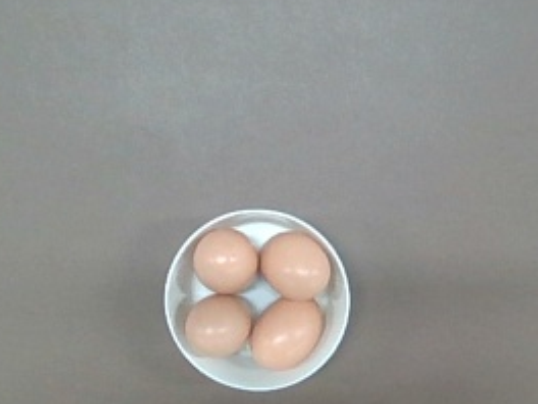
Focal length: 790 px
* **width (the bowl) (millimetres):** 120
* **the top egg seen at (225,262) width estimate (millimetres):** 41
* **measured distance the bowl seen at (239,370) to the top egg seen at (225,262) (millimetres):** 76
